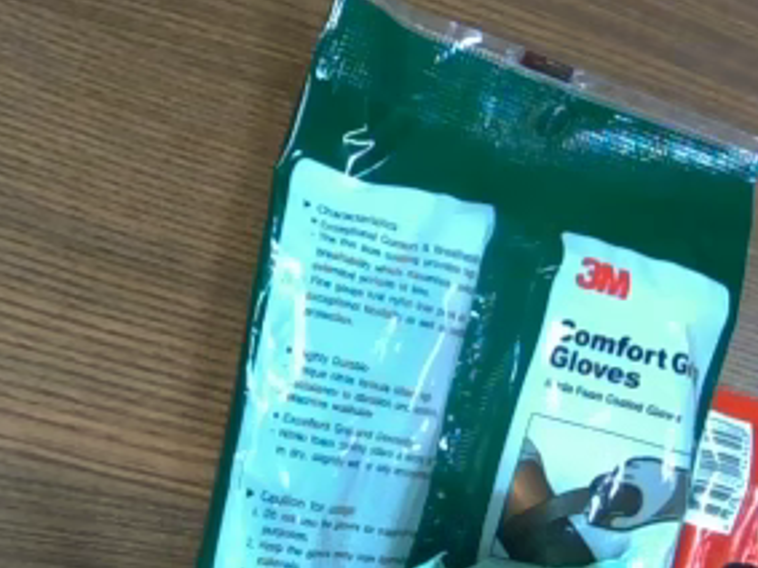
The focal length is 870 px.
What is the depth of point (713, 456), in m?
0.236
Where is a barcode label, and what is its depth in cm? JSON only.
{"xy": [724, 440], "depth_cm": 23.8}
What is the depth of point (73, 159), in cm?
19.9
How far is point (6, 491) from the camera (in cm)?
19.6
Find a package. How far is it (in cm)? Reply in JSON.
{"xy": [510, 226], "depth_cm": 21.2}
